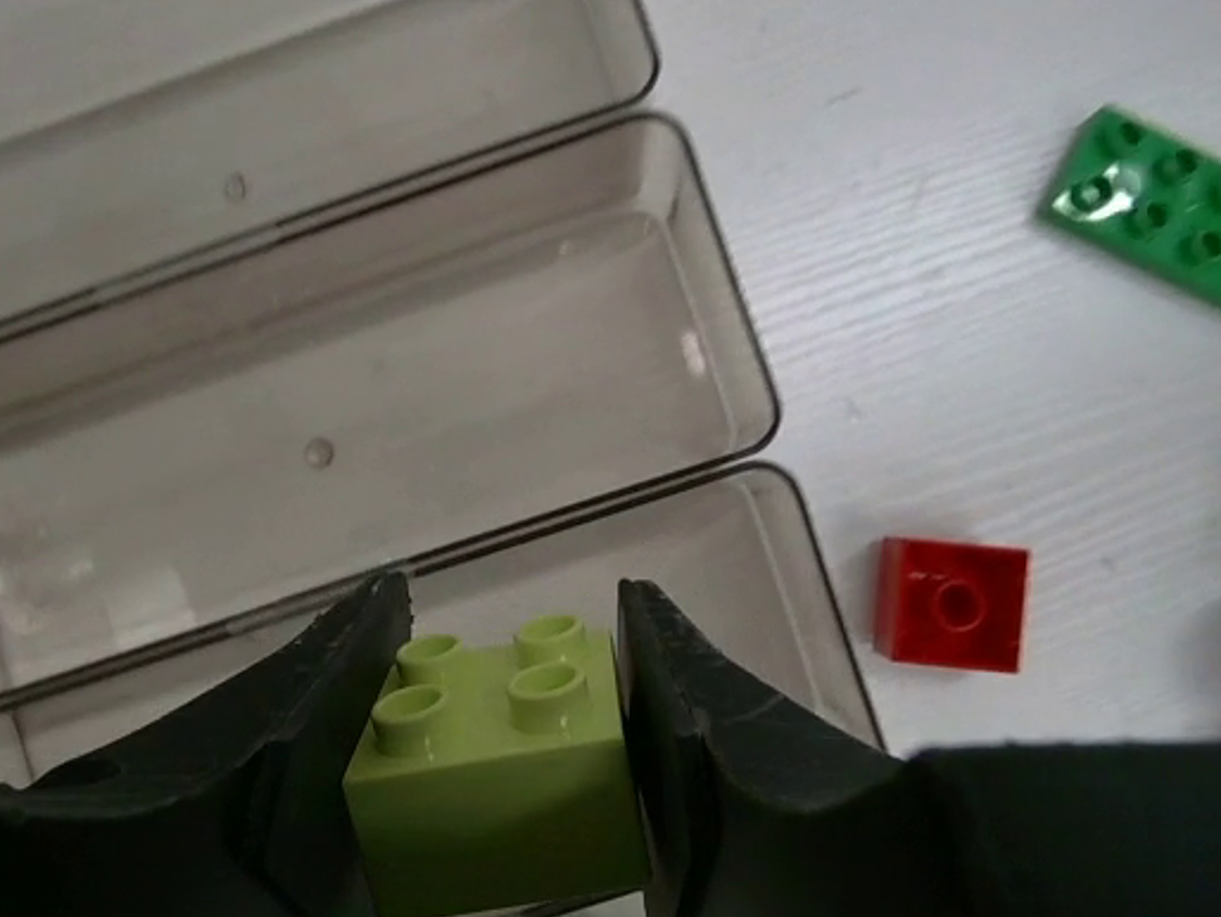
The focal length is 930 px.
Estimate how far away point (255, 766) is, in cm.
7.6
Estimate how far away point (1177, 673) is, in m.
0.249
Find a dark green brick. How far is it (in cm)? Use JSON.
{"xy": [1174, 210], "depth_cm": 24.3}
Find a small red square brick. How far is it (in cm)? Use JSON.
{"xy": [949, 595], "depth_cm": 23.3}
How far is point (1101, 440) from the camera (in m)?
0.251
